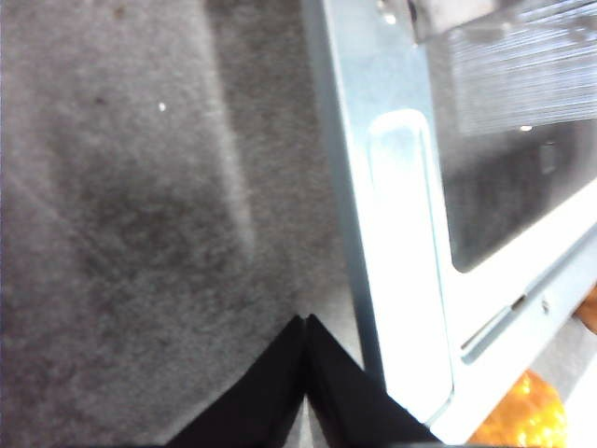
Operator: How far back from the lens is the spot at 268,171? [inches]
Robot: 4.7 inches
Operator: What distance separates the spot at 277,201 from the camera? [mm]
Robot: 122 millimetres
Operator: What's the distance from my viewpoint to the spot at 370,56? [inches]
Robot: 3.5 inches
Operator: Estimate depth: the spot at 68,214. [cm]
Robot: 8.7 centimetres
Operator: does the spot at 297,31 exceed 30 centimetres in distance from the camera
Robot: no
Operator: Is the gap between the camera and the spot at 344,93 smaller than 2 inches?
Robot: no
